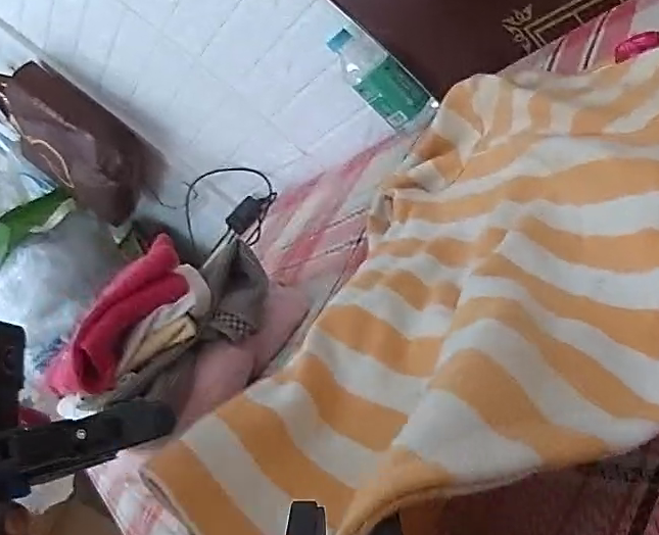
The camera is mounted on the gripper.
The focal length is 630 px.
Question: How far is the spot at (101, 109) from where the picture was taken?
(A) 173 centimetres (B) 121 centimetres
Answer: B

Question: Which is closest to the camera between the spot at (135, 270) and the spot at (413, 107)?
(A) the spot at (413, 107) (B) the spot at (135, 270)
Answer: B

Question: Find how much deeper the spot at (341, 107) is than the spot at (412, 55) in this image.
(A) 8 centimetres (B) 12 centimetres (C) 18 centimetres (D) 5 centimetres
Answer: C

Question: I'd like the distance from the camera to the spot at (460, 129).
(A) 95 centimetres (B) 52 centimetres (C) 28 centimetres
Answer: B

